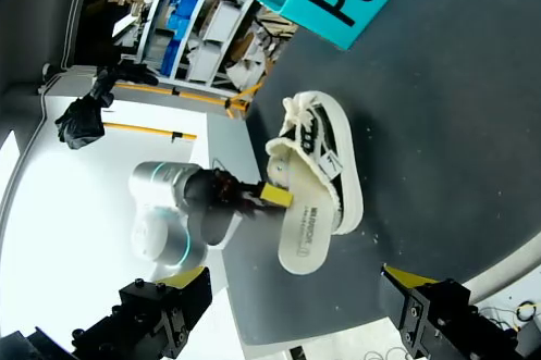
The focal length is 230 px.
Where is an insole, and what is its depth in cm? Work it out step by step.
Location: (306, 232)
Opposite edges: (285, 213), (333, 212)
Apparent size = sqrt((333 - 285)^2 + (213 - 212)^2) = 48 px
Actual size ≈ 6.2 cm
Distance from the camera = focal length * actual size / apparent size = 230 * 6.2 / 48 = 29.7 cm
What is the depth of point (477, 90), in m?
0.190
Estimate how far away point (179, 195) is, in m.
0.353
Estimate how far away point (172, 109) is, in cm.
196.4
